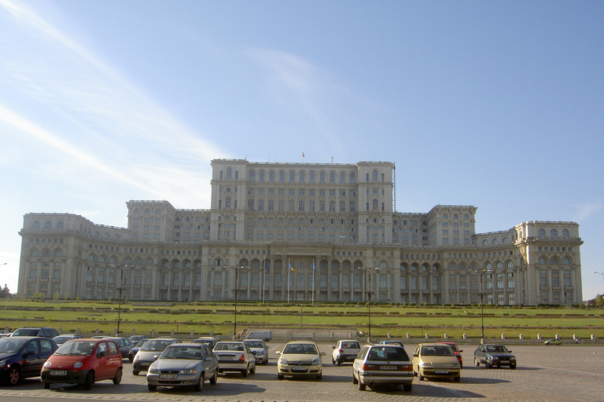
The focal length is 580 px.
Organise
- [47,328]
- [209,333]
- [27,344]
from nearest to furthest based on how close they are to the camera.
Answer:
[27,344]
[47,328]
[209,333]

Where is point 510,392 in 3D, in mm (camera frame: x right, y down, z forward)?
(8932, 8223, 24875)

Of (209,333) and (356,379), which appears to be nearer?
(356,379)

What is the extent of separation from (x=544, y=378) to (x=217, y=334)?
42.4 meters

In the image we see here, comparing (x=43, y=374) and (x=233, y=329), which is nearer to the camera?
(x=43, y=374)

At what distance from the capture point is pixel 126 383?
88.0ft

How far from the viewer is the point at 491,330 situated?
7388 cm

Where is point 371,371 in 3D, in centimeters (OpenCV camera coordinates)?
(290, 714, 2417)

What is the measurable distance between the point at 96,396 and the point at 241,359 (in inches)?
348

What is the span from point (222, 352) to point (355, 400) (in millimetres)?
9734

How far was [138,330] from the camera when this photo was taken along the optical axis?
68438 mm

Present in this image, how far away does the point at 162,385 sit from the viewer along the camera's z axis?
23094 millimetres

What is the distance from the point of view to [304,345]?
29625mm

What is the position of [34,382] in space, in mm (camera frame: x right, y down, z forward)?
(-12105, 8254, 26266)

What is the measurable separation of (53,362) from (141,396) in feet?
14.6

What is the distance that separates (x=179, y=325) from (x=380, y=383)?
2152 inches

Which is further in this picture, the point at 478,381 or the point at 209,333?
the point at 209,333

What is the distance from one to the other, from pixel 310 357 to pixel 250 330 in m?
42.4

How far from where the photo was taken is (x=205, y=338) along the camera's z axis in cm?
4628

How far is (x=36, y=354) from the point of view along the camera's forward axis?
2622cm

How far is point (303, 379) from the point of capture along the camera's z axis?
28.9 m

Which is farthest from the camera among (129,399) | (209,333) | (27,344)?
(209,333)

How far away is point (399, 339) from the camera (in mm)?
63469
